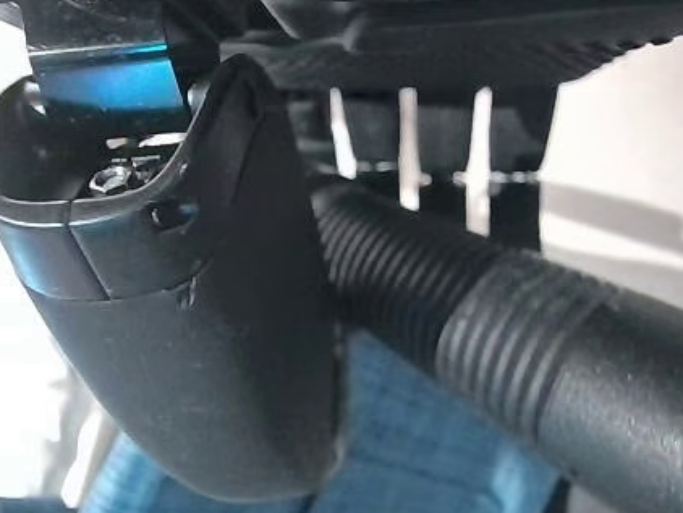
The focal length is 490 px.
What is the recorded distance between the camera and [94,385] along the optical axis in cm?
6.7

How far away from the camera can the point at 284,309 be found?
7.0 cm

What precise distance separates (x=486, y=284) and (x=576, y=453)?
28 millimetres

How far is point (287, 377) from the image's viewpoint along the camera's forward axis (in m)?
0.07

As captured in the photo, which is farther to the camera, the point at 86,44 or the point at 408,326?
the point at 408,326

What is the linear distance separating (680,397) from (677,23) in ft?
0.16

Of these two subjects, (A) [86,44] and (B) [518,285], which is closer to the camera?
(A) [86,44]

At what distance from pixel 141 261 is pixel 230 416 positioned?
2.8cm

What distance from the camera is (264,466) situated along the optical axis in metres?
0.08

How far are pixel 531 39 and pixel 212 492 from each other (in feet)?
0.28

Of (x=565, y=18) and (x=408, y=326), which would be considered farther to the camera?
(x=408, y=326)

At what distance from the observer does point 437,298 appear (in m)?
0.08

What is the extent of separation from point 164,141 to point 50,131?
0.045 ft

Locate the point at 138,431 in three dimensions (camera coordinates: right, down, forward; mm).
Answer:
(-29, 25, 73)

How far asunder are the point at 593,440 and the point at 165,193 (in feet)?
0.21

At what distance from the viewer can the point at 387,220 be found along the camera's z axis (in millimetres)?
92

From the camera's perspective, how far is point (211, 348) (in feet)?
0.21

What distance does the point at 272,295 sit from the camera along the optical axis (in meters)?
0.07

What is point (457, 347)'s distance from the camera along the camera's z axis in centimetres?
8.0

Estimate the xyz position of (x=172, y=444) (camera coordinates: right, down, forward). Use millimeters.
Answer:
(-25, 28, 74)

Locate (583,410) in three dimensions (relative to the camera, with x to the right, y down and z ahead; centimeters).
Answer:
(3.4, 2.1, 6.6)
